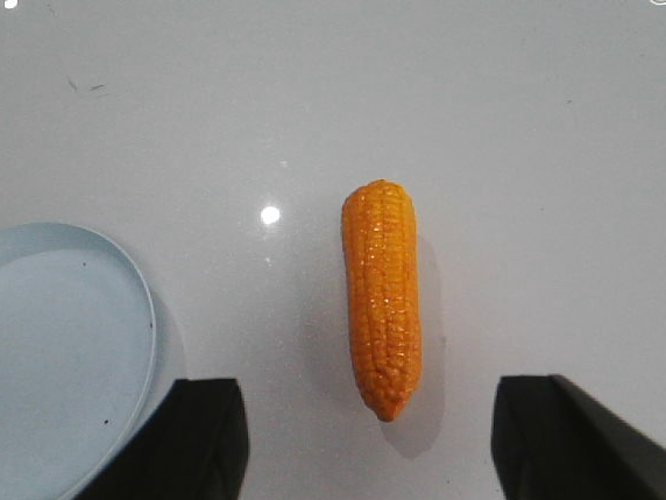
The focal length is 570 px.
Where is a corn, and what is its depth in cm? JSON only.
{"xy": [382, 297], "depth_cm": 30.5}
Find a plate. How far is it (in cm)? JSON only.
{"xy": [57, 349], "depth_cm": 36.0}
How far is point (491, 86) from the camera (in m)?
0.402
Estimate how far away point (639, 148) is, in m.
0.368
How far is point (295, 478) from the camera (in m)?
0.315
